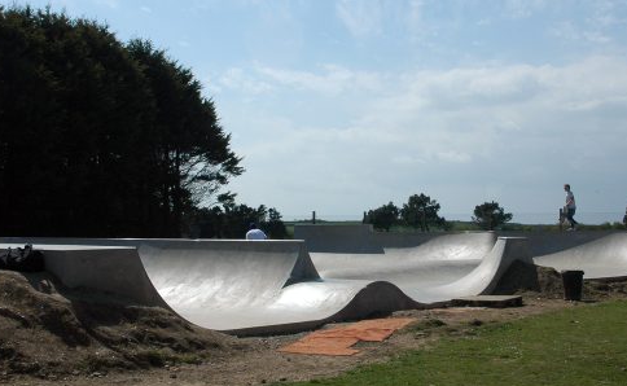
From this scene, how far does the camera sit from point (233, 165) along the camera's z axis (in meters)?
41.7

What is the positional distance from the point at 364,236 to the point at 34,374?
18460 mm

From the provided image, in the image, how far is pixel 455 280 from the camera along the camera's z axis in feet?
66.7

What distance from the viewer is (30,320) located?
874 centimetres

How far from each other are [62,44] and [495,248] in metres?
19.2

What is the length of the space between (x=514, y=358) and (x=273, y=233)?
28.9 m

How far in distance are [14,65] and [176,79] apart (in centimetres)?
1159

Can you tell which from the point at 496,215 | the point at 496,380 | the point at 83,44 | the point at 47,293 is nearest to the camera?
the point at 496,380

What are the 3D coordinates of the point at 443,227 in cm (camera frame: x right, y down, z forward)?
(639, 168, 3996)

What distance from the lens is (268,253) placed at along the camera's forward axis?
15260 mm

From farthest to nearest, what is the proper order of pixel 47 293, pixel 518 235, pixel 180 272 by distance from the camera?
pixel 518 235 → pixel 180 272 → pixel 47 293

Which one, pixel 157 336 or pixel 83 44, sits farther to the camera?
pixel 83 44

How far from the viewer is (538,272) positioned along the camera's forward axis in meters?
18.3

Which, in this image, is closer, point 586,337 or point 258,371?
point 258,371

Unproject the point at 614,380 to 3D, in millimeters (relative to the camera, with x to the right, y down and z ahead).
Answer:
(2953, 1835, 7983)

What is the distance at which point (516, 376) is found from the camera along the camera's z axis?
27.1ft

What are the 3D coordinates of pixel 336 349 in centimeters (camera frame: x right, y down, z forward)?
(29, 196, 1032)

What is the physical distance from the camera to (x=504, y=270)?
18.2m

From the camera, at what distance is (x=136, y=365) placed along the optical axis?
8.79m

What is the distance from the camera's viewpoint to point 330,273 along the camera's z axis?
20201 mm

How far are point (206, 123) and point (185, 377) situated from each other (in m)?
31.7

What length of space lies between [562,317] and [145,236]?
24.4 m
